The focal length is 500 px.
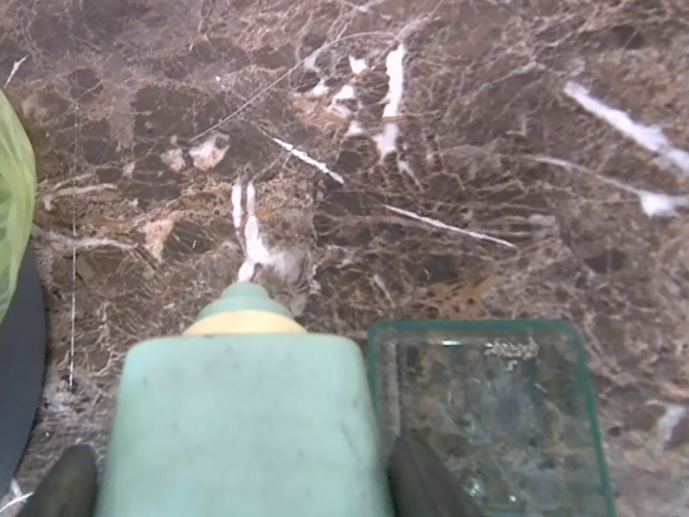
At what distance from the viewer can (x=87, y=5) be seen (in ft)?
0.664

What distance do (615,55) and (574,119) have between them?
0.023 m

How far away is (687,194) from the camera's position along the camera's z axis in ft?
0.548

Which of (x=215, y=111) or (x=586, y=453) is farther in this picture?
(x=215, y=111)

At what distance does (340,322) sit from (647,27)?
0.131 m

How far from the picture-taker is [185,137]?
7.42 inches

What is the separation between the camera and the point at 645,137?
0.558 feet

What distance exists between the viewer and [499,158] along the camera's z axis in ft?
0.571

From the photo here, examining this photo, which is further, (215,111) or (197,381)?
(215,111)

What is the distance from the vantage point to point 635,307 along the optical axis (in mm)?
165

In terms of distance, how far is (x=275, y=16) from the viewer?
0.622 feet

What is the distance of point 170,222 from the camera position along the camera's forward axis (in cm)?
18.5

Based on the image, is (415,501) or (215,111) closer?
(415,501)

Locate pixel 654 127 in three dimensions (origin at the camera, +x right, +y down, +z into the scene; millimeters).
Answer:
(92, -39, 170)

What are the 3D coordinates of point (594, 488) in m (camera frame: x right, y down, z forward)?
(0.065, 0.056, 0.161)

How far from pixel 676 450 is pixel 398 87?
0.408 feet

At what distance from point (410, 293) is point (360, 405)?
75 mm

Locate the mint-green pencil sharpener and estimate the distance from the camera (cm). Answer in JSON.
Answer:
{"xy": [232, 455], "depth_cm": 8.8}
